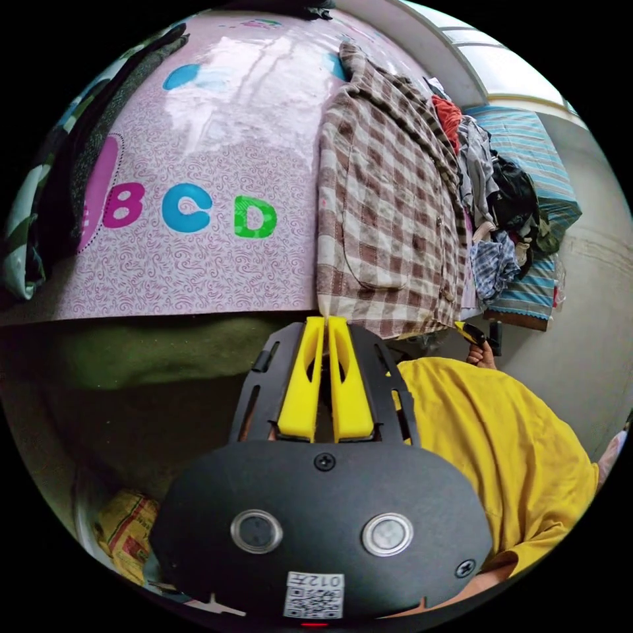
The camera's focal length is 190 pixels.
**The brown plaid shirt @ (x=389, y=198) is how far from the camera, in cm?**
27.4

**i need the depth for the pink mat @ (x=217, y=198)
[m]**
0.137

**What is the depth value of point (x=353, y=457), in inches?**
1.9

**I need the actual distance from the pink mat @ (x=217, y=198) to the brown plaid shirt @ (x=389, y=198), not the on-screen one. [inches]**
11.0

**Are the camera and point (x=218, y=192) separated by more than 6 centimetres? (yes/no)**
yes

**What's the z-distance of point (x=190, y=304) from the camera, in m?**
0.139

